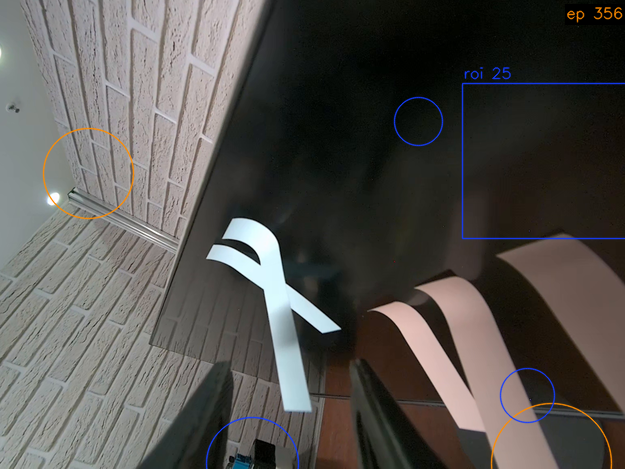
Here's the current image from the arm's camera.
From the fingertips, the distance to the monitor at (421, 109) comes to nine centimetres.
